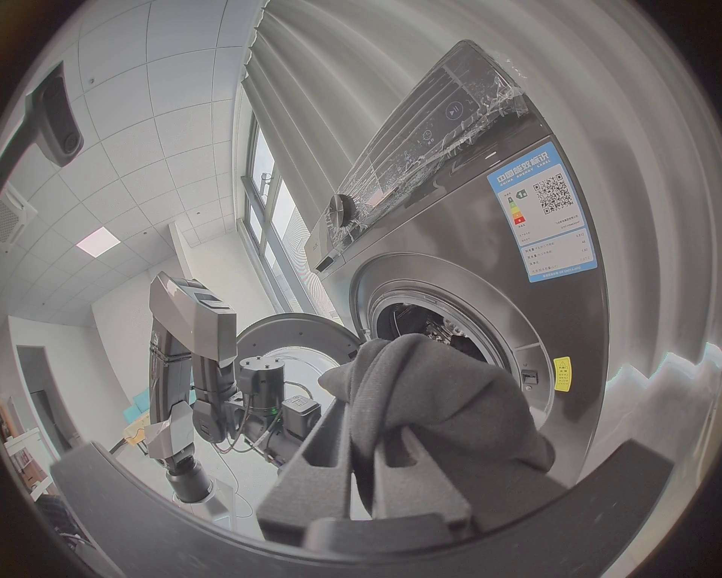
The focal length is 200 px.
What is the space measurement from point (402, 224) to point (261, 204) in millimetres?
2959

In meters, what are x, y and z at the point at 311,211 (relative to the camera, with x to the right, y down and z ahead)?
(-0.304, -0.471, 1.126)

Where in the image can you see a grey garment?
[443,391]

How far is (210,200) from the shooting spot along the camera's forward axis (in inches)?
96.32

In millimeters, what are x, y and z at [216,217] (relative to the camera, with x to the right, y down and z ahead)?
(-2589, -1274, 2869)

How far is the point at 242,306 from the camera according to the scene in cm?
327.8

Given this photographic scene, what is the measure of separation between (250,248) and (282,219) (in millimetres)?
1603

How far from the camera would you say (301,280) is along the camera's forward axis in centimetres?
273.8

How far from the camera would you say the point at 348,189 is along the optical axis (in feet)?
0.985

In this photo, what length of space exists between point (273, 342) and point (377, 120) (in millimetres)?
857

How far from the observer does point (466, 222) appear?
18.1cm

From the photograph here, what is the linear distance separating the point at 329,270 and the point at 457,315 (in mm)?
332

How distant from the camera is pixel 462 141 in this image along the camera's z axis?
0.136 metres

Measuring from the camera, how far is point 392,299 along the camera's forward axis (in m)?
0.351

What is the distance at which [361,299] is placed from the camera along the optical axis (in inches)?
17.63

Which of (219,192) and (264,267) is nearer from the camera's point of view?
(219,192)

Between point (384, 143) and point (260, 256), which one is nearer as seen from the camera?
point (384, 143)

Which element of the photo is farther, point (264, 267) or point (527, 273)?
point (264, 267)
